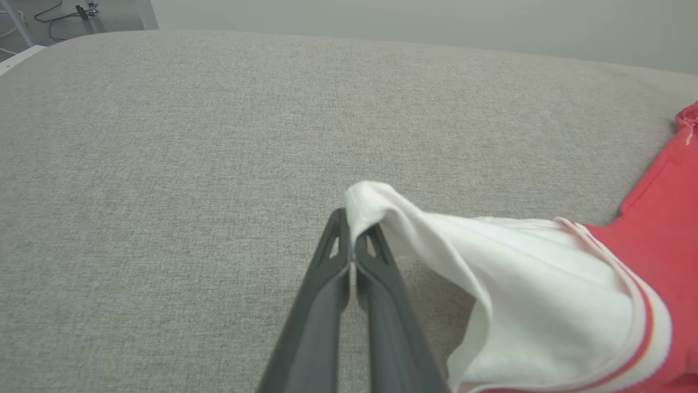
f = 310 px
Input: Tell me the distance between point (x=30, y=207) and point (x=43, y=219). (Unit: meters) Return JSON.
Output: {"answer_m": 0.014}
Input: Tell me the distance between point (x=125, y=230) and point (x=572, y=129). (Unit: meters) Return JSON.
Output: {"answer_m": 0.345}
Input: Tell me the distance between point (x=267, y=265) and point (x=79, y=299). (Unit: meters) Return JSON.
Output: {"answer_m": 0.092}
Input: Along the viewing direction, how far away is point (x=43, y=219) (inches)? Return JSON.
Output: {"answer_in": 6.6}
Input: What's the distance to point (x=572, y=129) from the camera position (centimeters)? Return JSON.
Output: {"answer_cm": 27.2}
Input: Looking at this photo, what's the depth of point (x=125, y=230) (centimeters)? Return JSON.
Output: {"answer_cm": 16.9}
